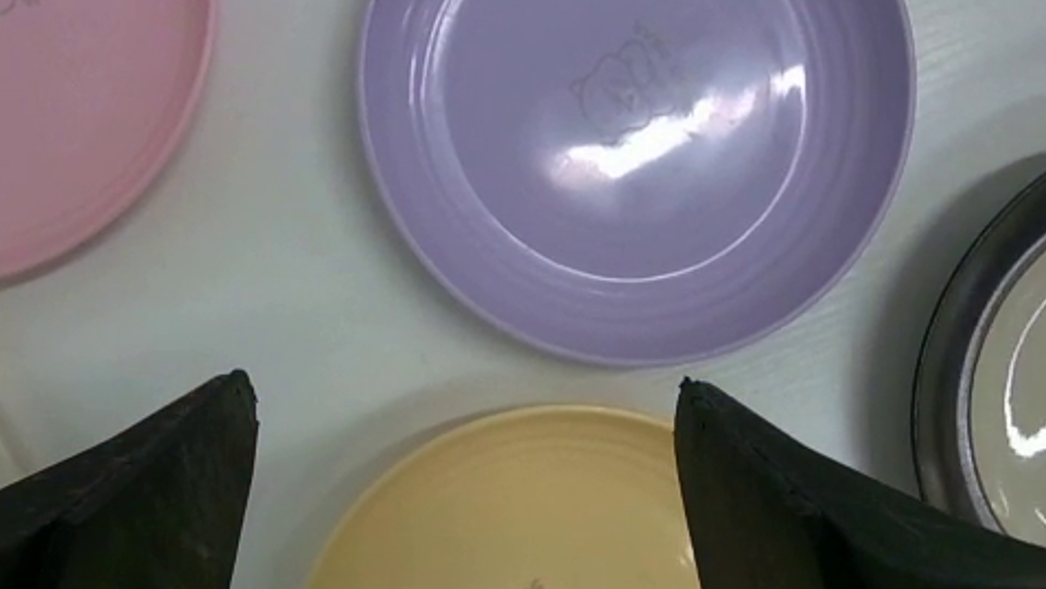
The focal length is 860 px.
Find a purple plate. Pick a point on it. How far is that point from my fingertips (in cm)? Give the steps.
Where the fingertips would meet: at (470, 399), depth ≈ 14.9 cm
Purple plate: at (640, 51), depth ≈ 32.2 cm
Forward = object depth − fingertip depth = 32.2 − 14.9 = 17.3 cm
Right of the fingertips ≈ 5.6 cm
Down from the fingertips ≈ -10.9 cm
Straight-line distance = √(forward² + right² + down²) = √(17.3² + 5.6² + (-10.9)²) = 21.2 cm
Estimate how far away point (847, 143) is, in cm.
32.4
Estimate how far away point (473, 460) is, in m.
0.315
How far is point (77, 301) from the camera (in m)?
0.311
